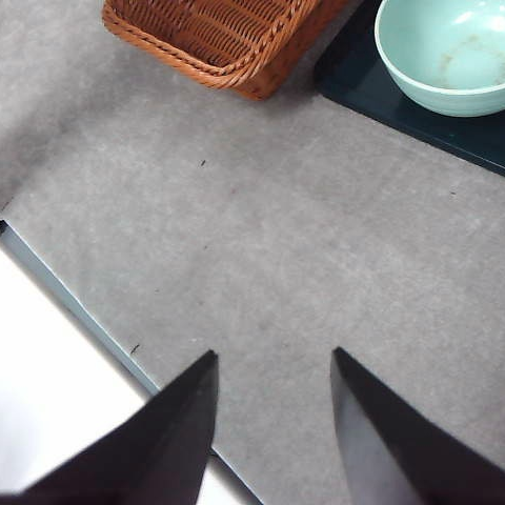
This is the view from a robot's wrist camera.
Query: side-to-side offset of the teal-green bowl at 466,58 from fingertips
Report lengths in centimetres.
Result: 13.9 centimetres to the right
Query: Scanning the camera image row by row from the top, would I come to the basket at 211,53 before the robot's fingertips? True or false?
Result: true
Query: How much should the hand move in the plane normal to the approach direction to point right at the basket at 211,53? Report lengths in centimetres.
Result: 5.4 centimetres to the left, 8.3 centimetres up
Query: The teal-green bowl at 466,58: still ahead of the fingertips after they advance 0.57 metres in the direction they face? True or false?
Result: false
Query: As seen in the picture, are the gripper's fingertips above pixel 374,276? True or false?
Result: false
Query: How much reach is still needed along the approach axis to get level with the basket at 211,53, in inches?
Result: around 14.0 inches
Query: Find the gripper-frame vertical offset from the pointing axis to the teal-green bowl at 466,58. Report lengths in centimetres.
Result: 7.7 centimetres up
